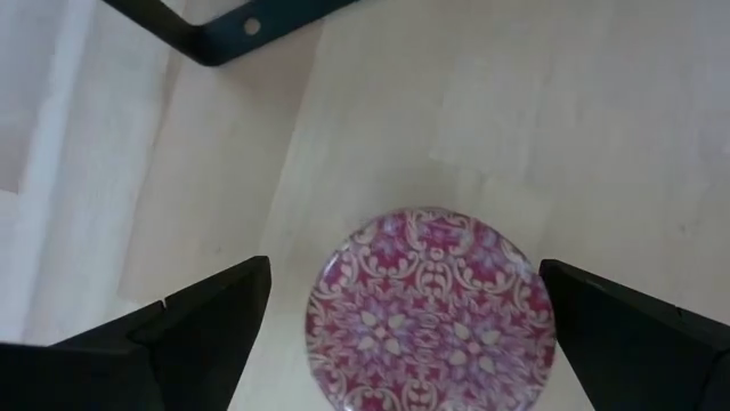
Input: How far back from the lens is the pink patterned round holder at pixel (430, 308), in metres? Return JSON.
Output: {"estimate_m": 0.088}
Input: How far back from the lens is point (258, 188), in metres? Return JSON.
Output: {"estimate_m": 0.132}
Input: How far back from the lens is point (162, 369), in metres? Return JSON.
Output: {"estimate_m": 0.061}
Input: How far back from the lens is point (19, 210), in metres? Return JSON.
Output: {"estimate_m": 0.138}
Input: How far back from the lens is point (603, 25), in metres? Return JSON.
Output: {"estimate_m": 0.122}
